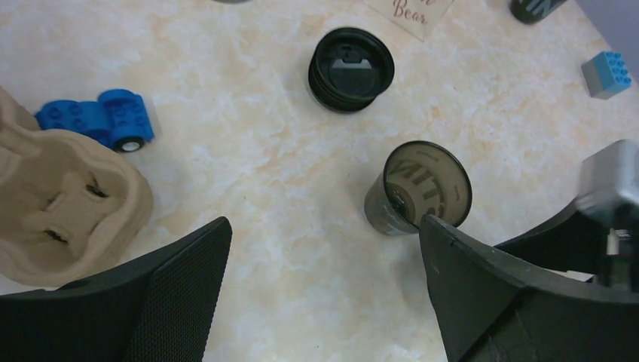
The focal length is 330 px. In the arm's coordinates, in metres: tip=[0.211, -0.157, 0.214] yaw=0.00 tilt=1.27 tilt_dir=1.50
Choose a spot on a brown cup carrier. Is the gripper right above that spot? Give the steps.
Brown cup carrier: pixel (76, 197)
Where the gripper would land: (281, 275)
Gap right in the picture ~ -0.183 m
Gap up in the picture ~ 0.054 m
Picture right, in the arm's axes = (cos(yaw), sin(yaw)) = (cos(0.00), sin(0.00)) = (1.000, 0.000)
Picture up, in the arm's axes = (-sin(yaw), cos(yaw)) = (0.000, 1.000)
Move = gap right * picture right + gap up * picture up = -0.183 * (1.000, 0.000) + 0.054 * (0.000, 1.000) = (-0.183, 0.054) m
New position = tip + move = (0.211, -0.157) + (-0.183, 0.054) = (0.028, -0.103) m
Distance to move = sqrt((-0.183)**2 + 0.054**2) = 0.191 m
Lined up (within 0.02 m)? 0.191 >= 0.02, so no
